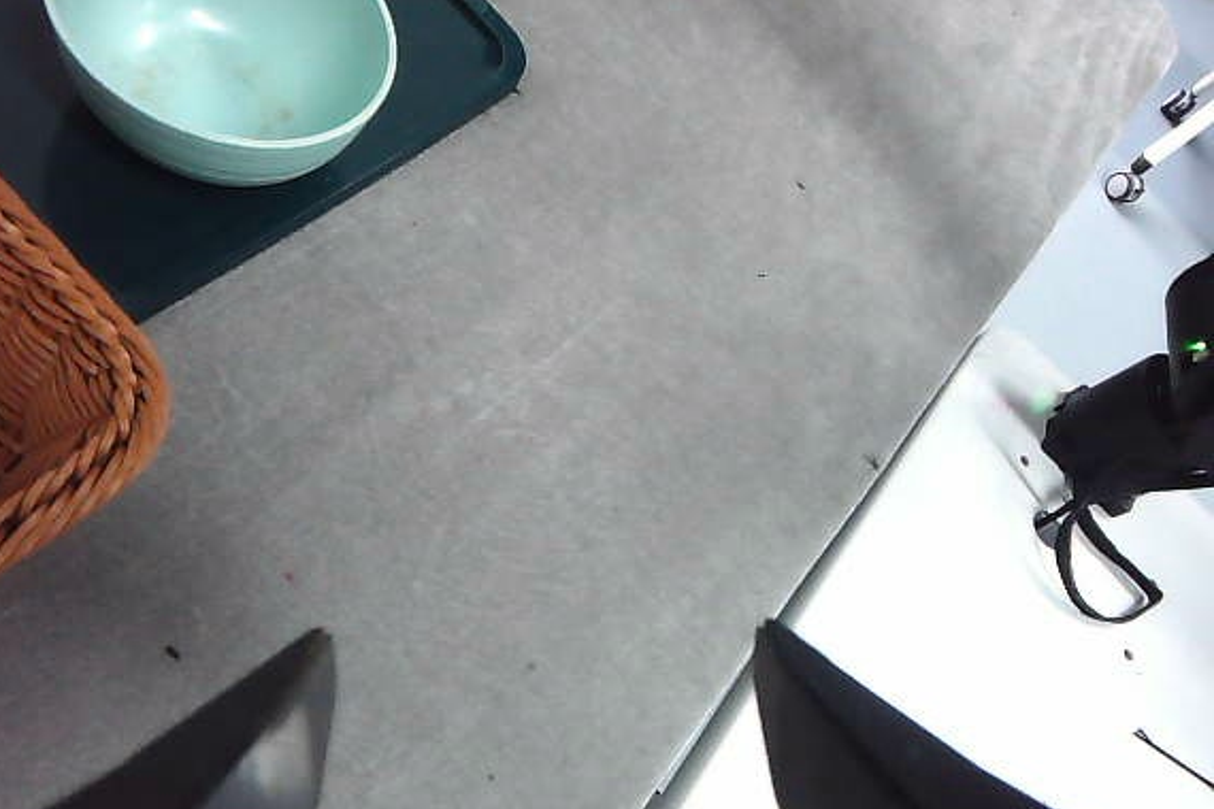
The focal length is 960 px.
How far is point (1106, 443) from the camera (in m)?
0.487
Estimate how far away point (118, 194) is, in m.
0.361
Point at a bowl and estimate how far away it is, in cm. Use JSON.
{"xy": [218, 37], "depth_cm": 40.0}
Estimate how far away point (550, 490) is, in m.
0.387
